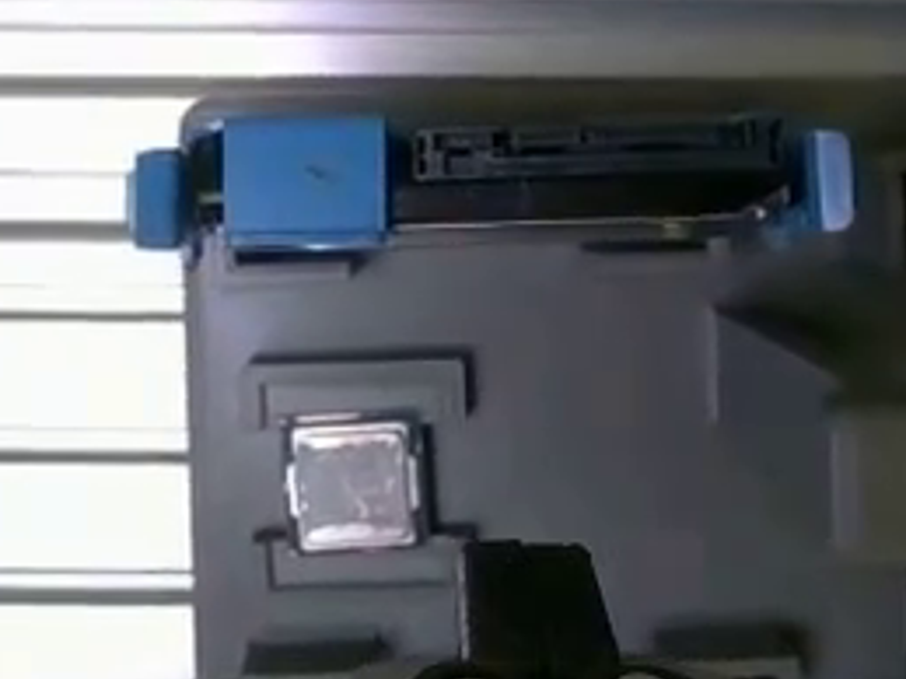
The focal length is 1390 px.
the processor chip est. width: 3.5cm
